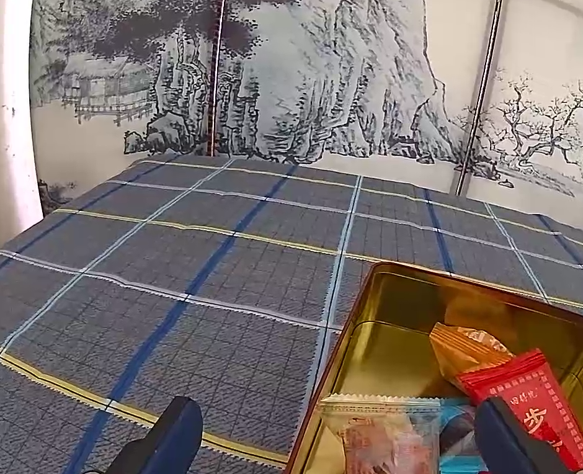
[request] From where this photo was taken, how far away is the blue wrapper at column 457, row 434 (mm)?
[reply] 144 mm
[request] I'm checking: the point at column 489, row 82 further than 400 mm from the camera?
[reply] yes
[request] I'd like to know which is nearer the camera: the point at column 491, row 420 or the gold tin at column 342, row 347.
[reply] the point at column 491, row 420
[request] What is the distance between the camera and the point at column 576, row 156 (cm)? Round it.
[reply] 60 cm
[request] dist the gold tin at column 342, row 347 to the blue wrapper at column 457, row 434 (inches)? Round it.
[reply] 3 in
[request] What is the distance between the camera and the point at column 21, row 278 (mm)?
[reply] 277 mm
